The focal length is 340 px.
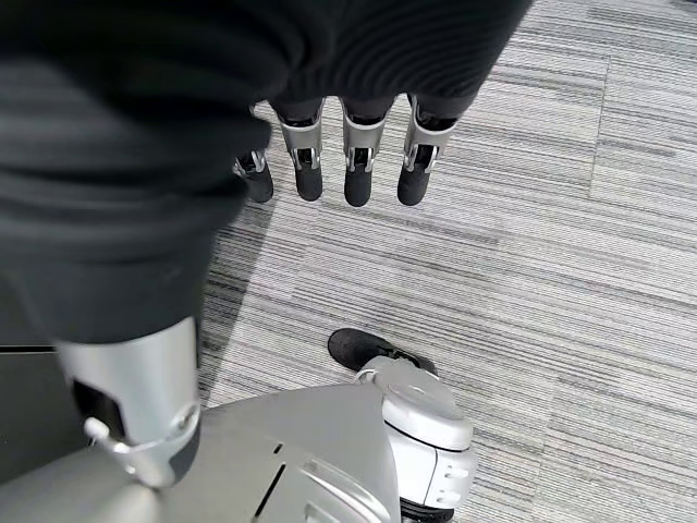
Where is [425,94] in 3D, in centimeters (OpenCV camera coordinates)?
(2.5, -4.9, 9.3)

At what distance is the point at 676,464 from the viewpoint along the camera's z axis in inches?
19.11

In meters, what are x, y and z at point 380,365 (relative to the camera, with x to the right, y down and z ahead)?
(0.056, 0.104, 0.402)

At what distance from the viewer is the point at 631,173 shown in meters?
0.578

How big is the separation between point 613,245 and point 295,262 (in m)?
0.528

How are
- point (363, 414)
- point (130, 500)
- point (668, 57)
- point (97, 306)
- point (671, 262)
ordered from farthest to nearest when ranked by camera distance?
point (668, 57), point (671, 262), point (363, 414), point (130, 500), point (97, 306)

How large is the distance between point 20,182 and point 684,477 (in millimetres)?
761

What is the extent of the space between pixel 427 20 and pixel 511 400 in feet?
1.930

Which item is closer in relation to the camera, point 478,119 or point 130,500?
point 130,500

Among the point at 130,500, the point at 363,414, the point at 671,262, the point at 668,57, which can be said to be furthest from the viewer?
the point at 668,57

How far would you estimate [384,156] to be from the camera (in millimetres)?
643

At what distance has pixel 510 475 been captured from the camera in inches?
20.29

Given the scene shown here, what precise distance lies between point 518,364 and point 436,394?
28.6 centimetres

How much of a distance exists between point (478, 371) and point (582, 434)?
167mm

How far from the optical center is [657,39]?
61.6cm

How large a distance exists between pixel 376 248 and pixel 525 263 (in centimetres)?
24.6

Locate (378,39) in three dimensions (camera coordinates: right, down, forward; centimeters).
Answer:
(0.9, -4.6, 6.7)

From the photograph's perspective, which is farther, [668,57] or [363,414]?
[668,57]

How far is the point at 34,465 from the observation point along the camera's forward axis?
30.9 centimetres

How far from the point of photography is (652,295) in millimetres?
535

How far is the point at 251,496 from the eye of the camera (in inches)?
4.30

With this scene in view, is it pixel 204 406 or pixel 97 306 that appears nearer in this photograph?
pixel 97 306

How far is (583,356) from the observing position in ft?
1.747
